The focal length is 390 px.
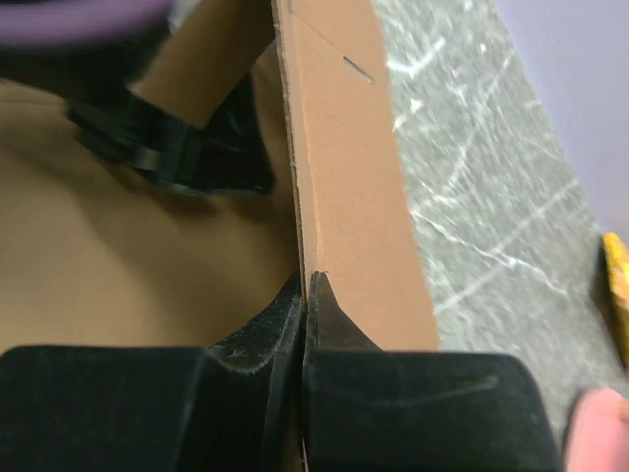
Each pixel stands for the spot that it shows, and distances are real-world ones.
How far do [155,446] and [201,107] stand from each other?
0.515 ft

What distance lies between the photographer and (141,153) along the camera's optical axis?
165 mm

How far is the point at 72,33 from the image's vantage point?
5.39 inches

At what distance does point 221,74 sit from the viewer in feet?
0.521

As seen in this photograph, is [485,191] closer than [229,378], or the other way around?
[229,378]

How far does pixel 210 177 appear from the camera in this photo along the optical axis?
0.194m

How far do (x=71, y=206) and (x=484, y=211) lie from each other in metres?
0.421

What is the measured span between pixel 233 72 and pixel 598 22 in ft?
1.933

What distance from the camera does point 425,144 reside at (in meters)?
0.421

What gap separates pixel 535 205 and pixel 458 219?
0.610 ft

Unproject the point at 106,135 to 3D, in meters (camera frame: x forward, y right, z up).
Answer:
(0.169, -0.095, 0.044)

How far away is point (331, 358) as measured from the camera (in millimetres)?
34

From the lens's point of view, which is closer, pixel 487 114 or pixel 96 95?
pixel 96 95

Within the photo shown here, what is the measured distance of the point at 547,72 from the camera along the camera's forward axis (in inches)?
23.31

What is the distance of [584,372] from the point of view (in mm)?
553

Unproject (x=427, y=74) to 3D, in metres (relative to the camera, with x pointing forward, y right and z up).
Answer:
(0.444, 0.121, 0.184)

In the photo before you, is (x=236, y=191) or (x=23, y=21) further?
(x=236, y=191)

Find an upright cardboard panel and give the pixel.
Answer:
(344, 147)
